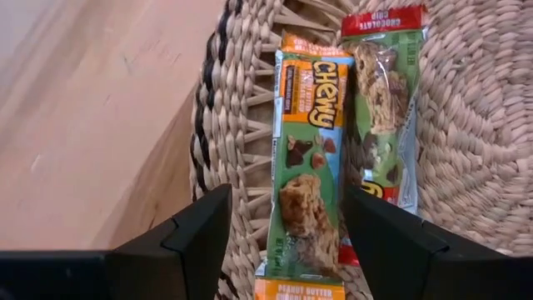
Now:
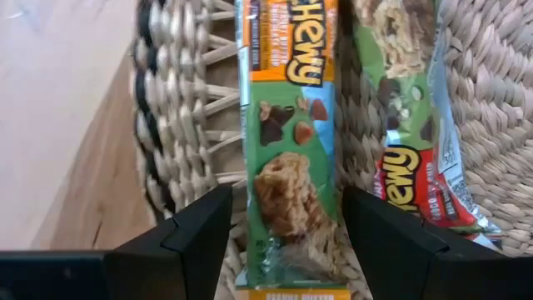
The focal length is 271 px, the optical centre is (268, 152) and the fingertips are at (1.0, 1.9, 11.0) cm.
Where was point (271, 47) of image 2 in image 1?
[299, 99]
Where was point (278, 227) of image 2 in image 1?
[294, 229]
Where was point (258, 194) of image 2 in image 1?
[281, 203]
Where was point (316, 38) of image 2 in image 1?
[331, 96]
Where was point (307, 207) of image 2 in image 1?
[317, 215]
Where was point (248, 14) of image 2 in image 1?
[285, 75]
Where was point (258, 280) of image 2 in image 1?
[274, 271]
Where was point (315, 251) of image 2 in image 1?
[320, 250]
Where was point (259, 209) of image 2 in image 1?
[280, 215]
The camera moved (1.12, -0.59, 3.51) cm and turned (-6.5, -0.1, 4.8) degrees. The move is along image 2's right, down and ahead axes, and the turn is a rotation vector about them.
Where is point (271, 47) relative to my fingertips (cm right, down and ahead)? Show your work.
Same point in image 1: (299, 99)
Lens distortion: small
Corrected for the turn = (299, 99) rotated by (6.5, 0.1, -4.8) degrees = (294, 64)
Parallax in x = 294 - 271 = 23 px
Pixels from centre = 294 - 268 = 26 px
Depth = (focal length * move right - pixels from centre * move ahead) / parallax = (271 * 1.12 - 26 * 3.51) / 23 = (303.52 - 91.26) / 23 = 212.26 / 23 = 9.2 cm
Right of the camera = (x - centre x) * depth / focal length = (271 - 268) * 9.2 / 271 = 0.1 cm
Down from the camera = (y - centre y) * depth / focal length = (47 - 152) * 9.2 / 271 = -3.6 cm
From the fingertips = (right, down, depth) - fingertips = (0.1, -3.6, 9.2) - (1.0, 1.9, 11.0) = (-0.9, -5.5, -1.8) cm
If I closed now, would that point be between the fingertips? no
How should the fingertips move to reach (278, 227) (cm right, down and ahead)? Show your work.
Same point in image 1: (294, 229)
Lens distortion: small
Corrected for the turn = (294, 229) rotated by (6.5, 0.1, -4.8) degrees = (299, 194)
Parallax in y = 194 - 227 = -33 px
Pixels from centre = 194 - 152 = 42 px
Depth = (focal length * move down - pixels from centre * move ahead) / parallax = (271 * (-0.59) - 42 * 3.51) / (-33) = (-159.89 - 147.42) / (-33) = -307.31 / (-33) = 9.3 cm
Right of the camera = (x - centre x) * depth / focal length = (278 - 268) * 9.3 / 271 = 0.3 cm
Down from the camera = (y - centre y) * depth / focal length = (227 - 152) * 9.3 / 271 = 2.6 cm
From the fingertips = (right, down, depth) - fingertips = (0.3, 2.6, 9.3) - (1.0, 1.9, 11.0) = (-0.7, 0.7, -1.7) cm
If I closed now, would that point be between the fingertips? yes
